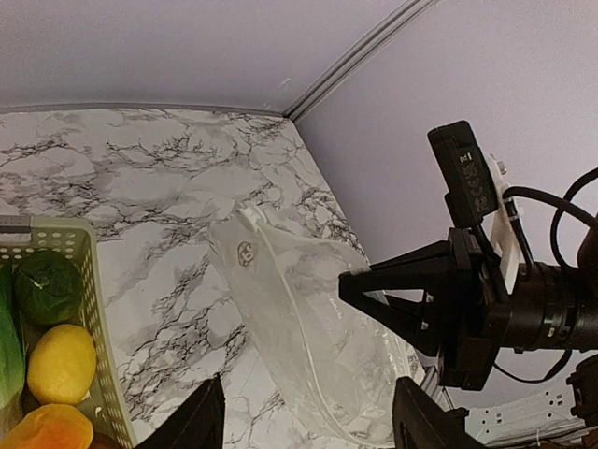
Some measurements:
Input: How far the fingers are from the lemon @ (63, 359)? Roughly is fine.
Output: 242 mm
Input: How far are you from the leafy green vegetable @ (49, 282)? Measure from the fingertips. Roughly is fine.
Output: 266 mm
